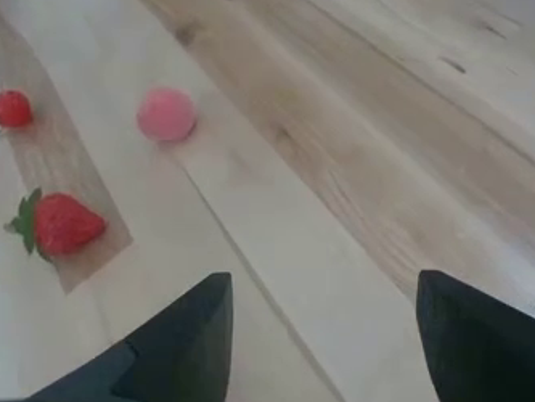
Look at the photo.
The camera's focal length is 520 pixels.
A grasp on the strawberry at <58, 224> requires a jaw opening of about 4 cm.
